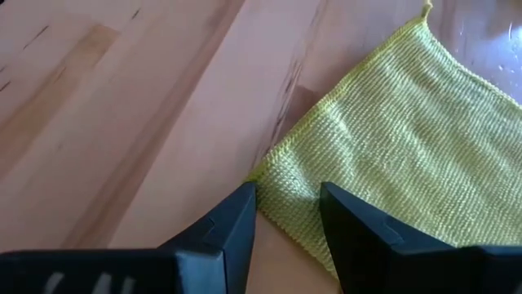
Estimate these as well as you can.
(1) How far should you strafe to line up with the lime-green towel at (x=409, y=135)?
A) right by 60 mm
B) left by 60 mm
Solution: A
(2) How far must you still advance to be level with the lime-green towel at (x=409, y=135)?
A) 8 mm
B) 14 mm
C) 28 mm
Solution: C
